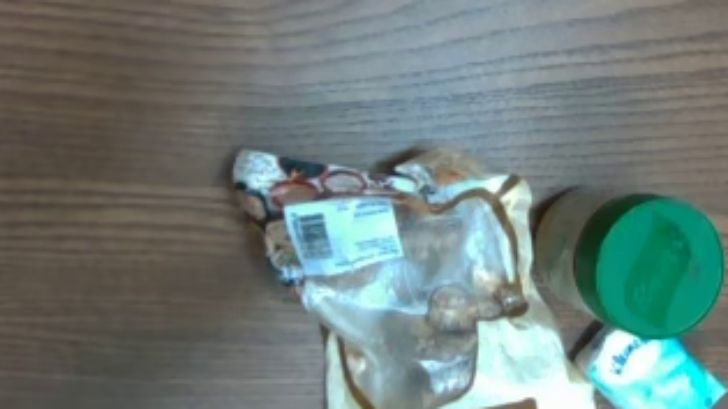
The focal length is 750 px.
Range to the spot at pixel 708,190, in m? Reply in plain English. Answer: I'd say 0.414 m.
Are the camera and the spot at pixel 269,257 separated by more than 0.7 m? Answer: no
distance from camera to the spot at pixel 283,366, in m? Reply in plain English. Answer: The depth is 0.398 m.
Camera distance of the spot at pixel 93,292, in m? Reply in plain English. Answer: It's 0.385 m away.
